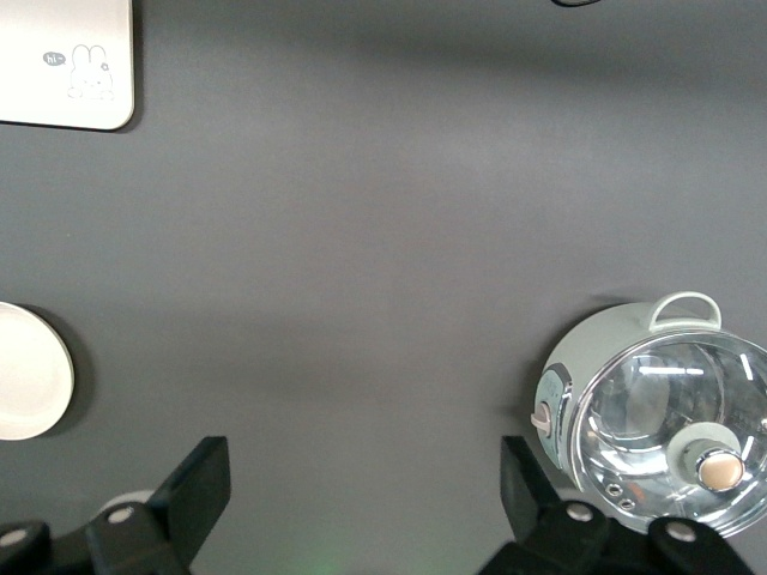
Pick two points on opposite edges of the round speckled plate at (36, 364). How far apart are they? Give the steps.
True size ≈ 16.9 cm
Opposite edges: (37, 316), (37, 435)
Size in pixels = 435 - 316 = 119 px
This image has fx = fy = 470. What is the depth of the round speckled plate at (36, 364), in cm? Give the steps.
Depth = focal length · true size / size in pixels = 470 · 16.9 / 119 = 66.7 cm
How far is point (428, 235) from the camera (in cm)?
58.6
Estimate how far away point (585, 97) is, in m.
0.546
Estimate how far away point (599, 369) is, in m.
0.473
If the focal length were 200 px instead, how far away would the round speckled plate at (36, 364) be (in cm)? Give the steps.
Depth = focal length · true size / size in pixels = 200 · 16.9 / 119 = 28.4 cm
